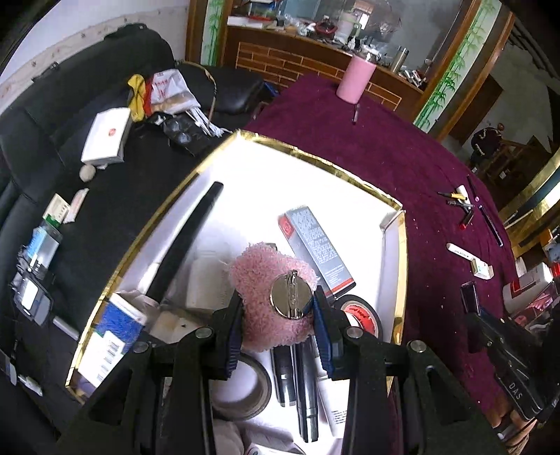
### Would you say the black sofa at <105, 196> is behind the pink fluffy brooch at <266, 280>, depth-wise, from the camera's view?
yes

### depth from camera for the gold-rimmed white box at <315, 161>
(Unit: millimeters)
239 mm

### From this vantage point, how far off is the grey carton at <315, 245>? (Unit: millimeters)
191 mm

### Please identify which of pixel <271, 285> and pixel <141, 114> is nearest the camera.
pixel <271, 285>

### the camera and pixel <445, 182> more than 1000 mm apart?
no

